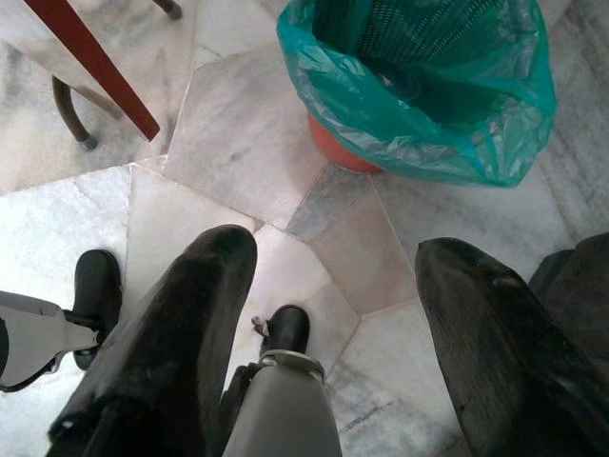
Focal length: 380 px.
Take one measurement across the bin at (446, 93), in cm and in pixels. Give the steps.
Physical span ~ 26.0 cm
Opposite edges: (298, 93), (555, 93)
Apparent span = 555 - 298 = 257 px
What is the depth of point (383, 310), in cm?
64.6
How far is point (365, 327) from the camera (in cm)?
64.3
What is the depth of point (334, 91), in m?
0.39
